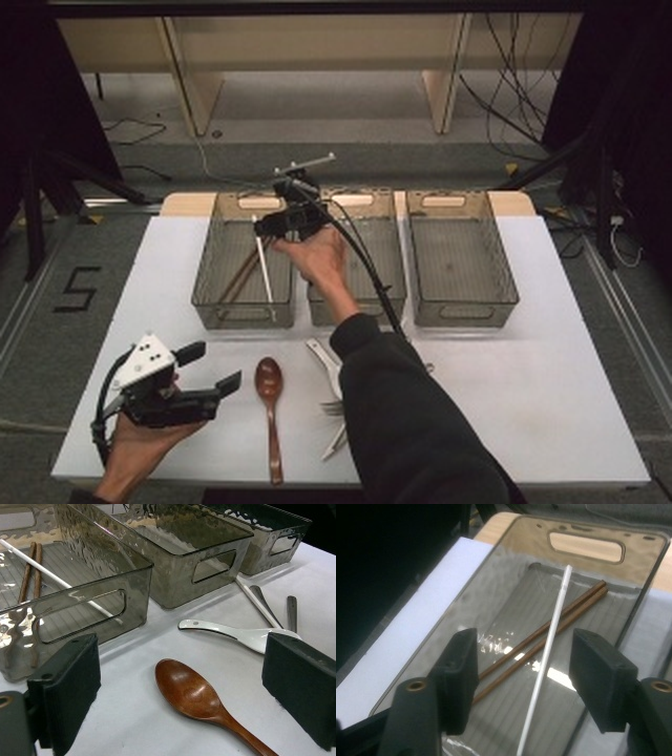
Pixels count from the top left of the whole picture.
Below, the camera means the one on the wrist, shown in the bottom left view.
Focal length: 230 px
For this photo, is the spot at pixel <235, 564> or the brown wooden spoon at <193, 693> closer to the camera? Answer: the brown wooden spoon at <193, 693>
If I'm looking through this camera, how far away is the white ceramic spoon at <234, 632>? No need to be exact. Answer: 0.26 meters
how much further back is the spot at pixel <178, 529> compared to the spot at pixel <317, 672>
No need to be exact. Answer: 0.37 meters
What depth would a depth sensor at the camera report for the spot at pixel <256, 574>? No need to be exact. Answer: 0.39 meters
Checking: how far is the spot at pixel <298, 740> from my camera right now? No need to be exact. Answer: 0.19 meters
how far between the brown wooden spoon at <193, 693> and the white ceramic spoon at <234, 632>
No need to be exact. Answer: 0.10 meters
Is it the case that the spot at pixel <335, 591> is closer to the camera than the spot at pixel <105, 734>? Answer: no
